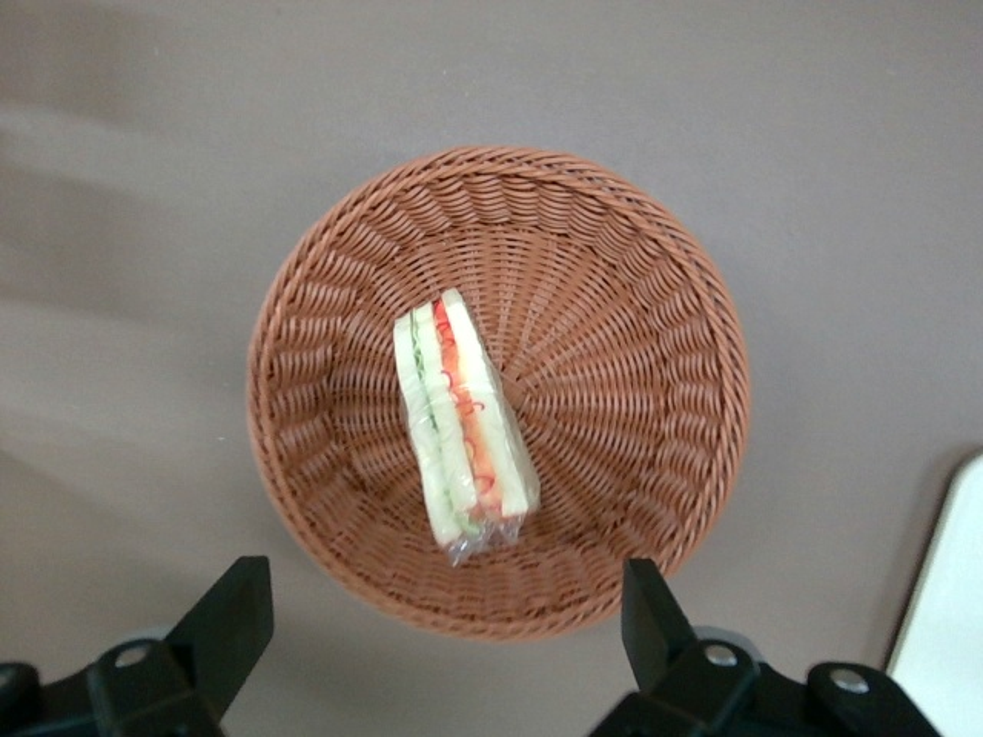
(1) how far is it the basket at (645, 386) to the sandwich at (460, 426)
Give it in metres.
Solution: Estimated: 0.143m.
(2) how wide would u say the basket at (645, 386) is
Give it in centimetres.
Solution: Approximately 28.9cm.
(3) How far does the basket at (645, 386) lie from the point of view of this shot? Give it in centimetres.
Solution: That's 38.4cm.
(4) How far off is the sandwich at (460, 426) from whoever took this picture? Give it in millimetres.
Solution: About 301mm from the camera.
